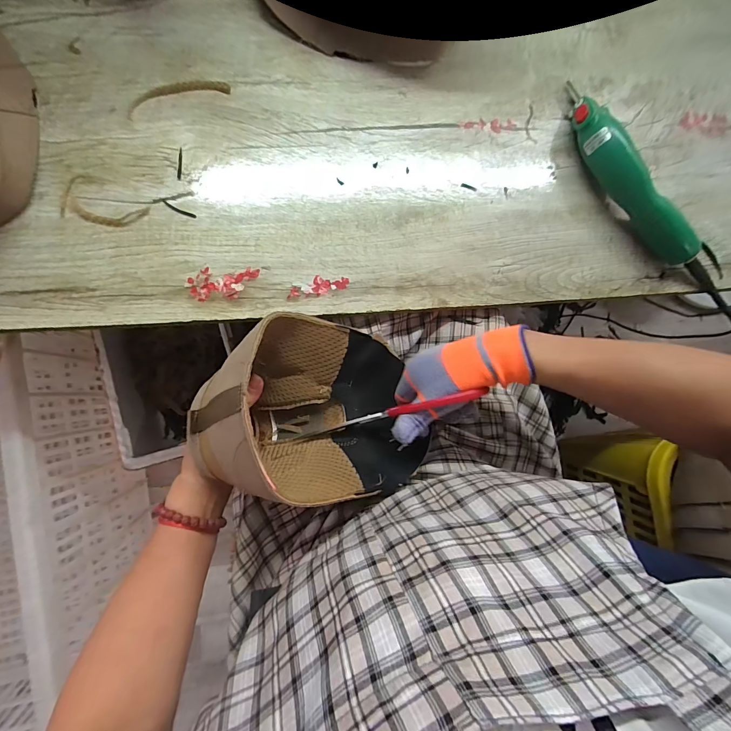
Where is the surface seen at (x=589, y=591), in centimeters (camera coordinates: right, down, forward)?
(11.8, 11.9, 18.8)

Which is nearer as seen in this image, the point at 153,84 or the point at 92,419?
the point at 153,84

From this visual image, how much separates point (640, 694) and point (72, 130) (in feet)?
2.009

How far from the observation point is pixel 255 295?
38.1cm

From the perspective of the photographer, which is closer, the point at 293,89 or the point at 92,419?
the point at 293,89

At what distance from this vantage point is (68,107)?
14.88 inches

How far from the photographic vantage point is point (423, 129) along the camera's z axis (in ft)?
1.383

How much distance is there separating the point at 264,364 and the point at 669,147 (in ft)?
1.889

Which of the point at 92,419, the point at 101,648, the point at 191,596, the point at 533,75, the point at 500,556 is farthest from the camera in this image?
the point at 92,419

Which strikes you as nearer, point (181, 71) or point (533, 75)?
point (181, 71)

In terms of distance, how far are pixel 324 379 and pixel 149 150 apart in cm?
30.9

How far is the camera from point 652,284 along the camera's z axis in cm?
44.2

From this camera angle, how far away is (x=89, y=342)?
2.293 ft

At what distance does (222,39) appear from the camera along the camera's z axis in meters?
0.404

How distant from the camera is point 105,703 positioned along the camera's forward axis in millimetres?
250

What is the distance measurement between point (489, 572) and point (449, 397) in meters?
0.147

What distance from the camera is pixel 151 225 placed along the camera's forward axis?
375mm

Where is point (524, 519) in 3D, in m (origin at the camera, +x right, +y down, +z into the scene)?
(0.104, 0.101, 0.233)

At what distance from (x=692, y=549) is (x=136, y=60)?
3.104ft

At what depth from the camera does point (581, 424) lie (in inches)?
38.46

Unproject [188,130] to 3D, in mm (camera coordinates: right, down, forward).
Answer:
(-193, -256, 389)

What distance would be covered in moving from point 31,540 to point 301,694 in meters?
0.488

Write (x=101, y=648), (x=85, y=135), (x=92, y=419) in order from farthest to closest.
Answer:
1. (x=92, y=419)
2. (x=85, y=135)
3. (x=101, y=648)
